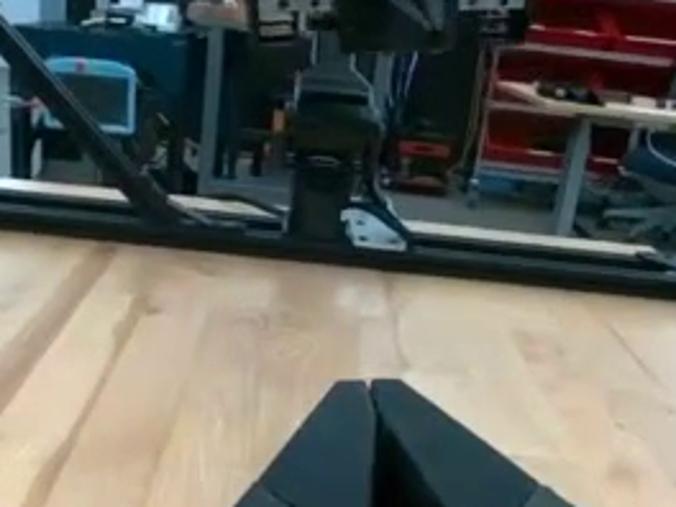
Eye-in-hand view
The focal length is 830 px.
[request] Depth reading at the spot at column 352, row 154 in centimetres? A rough figure will do. Say it as you would aloud.
[reply] seventy-four centimetres
[request] Report the depth difference of the spot at column 231, row 88 with respect to the spot at column 669, row 354. In centimetres, please. A rough figure will do. Say it as you would aloud.
[reply] two hundred thirty-one centimetres
[request] Depth reading at the spot at column 354, row 482 in centimetres? A rough figure will do. Say it as you would aloud.
[reply] eight centimetres
[request] what depth is the spot at column 285, row 308 at
In centimetres, please. A rough figure will do. Say it as you would aloud.
[reply] sixty-four centimetres
